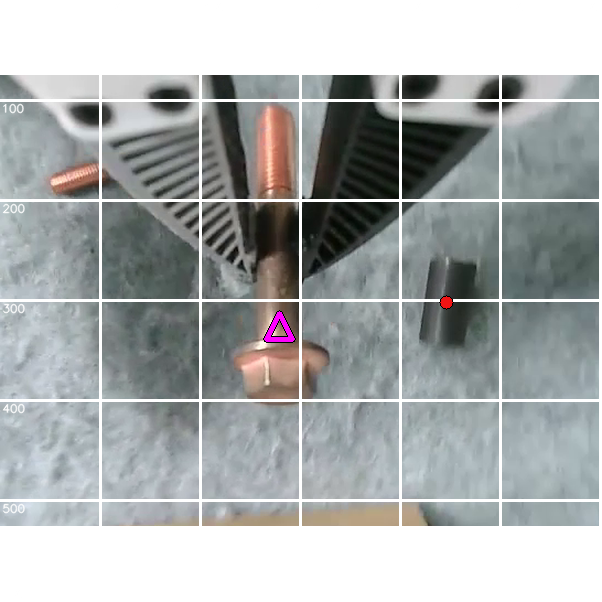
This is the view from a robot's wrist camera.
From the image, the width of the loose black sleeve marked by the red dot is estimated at 2.0 cm.
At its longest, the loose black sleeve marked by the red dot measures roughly 3.9 cm.
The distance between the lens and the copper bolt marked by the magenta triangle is 11.4 cm.
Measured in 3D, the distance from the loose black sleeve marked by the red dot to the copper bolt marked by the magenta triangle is 13.1 cm.
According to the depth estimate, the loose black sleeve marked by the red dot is 22.0 cm from the camera.
